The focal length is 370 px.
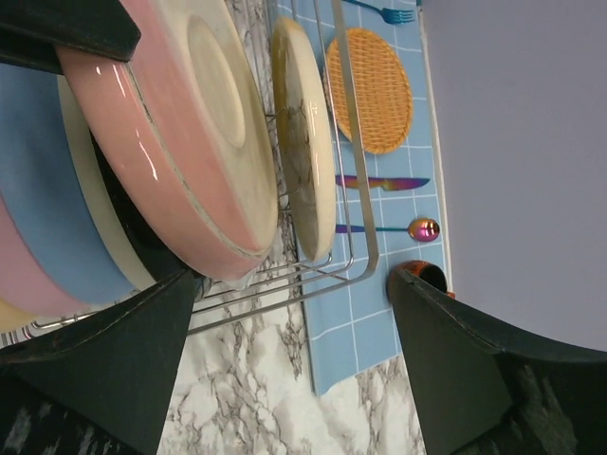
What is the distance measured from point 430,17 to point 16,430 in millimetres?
795

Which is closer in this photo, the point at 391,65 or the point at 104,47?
the point at 104,47

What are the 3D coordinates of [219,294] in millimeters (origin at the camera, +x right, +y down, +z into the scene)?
(-91, 69, 394)

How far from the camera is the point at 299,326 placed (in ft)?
1.499

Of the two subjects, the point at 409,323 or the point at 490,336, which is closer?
the point at 490,336

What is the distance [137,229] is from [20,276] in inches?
2.13

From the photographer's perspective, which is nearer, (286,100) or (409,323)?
(409,323)

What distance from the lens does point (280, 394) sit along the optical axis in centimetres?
43.5

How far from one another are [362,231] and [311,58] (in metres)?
0.319

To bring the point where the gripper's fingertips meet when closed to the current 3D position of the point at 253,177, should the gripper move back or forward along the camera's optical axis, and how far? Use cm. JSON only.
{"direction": "forward", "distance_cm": 8.5}

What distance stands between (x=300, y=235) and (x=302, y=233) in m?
0.014

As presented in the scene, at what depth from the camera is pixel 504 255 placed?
592mm

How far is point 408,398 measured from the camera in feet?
1.880

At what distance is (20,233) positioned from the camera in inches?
6.28

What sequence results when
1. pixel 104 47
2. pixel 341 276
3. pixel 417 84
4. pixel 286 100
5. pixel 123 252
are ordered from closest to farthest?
pixel 104 47, pixel 123 252, pixel 286 100, pixel 341 276, pixel 417 84

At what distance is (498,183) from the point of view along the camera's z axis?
1.946ft

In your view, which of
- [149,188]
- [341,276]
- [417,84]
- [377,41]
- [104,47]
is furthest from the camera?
[417,84]

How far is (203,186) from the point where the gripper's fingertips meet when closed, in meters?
0.052

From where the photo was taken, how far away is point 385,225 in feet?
1.838

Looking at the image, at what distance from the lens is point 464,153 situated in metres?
0.639

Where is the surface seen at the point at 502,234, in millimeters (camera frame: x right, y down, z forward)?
(314, 8, 593)

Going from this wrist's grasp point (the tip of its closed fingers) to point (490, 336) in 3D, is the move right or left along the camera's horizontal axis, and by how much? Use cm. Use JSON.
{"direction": "right", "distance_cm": 4.6}

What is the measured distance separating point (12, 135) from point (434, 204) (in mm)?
595

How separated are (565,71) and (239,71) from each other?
1.605 ft

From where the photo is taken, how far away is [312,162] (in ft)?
0.792

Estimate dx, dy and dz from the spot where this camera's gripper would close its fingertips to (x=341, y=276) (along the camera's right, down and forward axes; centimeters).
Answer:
(5.4, 4.3, 35.2)

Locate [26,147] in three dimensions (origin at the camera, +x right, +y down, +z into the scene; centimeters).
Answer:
(-11.8, -3.5, 15.5)
